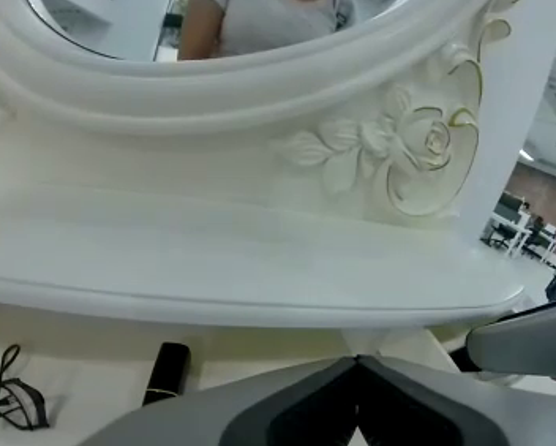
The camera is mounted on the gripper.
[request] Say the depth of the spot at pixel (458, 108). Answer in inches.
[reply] 7.3 in
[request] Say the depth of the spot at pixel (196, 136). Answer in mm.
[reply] 176 mm
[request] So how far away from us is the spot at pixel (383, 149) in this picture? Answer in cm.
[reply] 19.7 cm
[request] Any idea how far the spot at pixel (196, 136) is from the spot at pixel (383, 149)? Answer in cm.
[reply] 15.3 cm
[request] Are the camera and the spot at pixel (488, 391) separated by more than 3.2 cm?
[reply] yes
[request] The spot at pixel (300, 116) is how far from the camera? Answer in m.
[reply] 0.181 m
